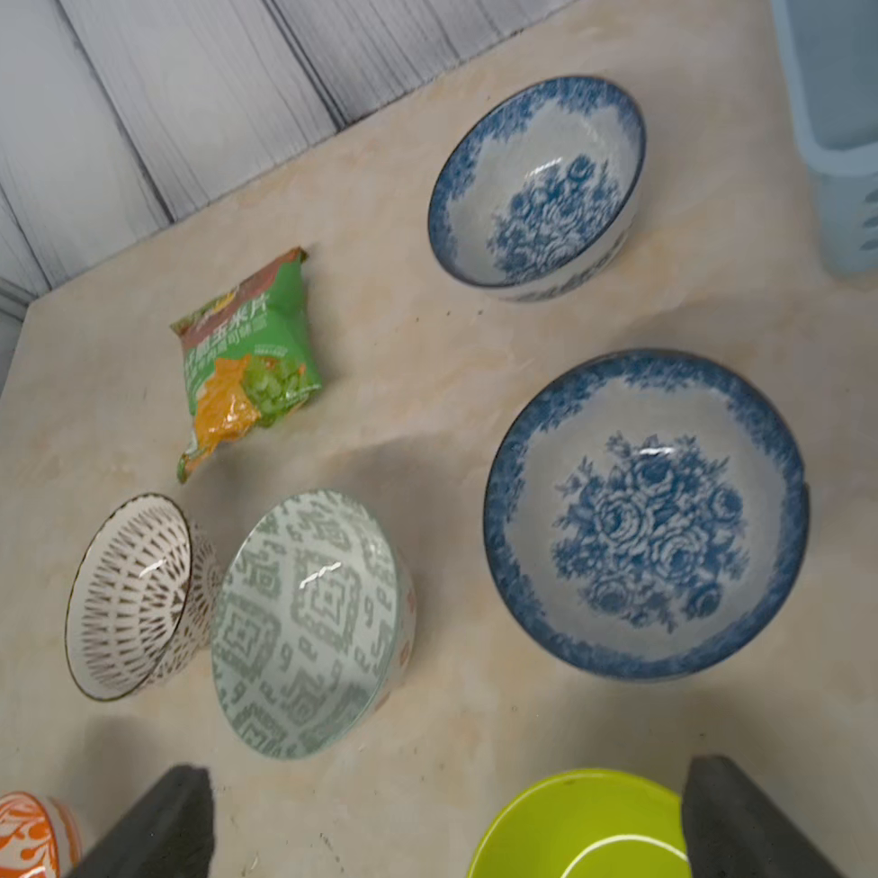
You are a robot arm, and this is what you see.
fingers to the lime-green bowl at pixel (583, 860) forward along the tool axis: 0.075 m
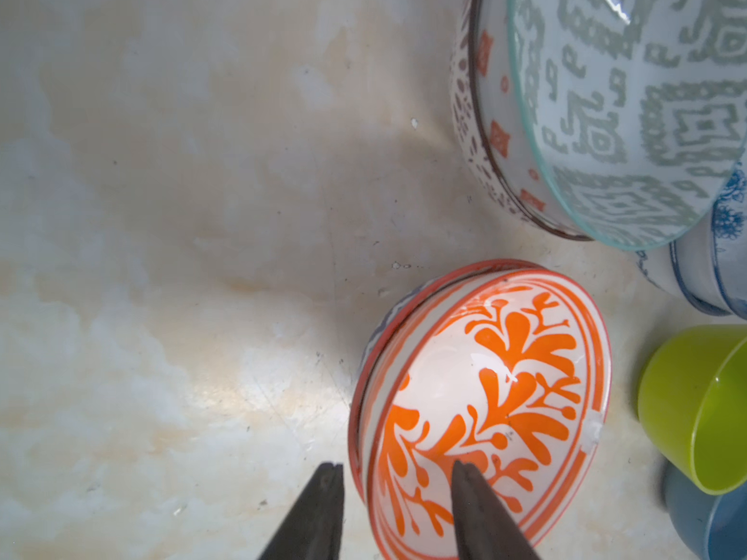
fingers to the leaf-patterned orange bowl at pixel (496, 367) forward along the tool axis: 0.065 m
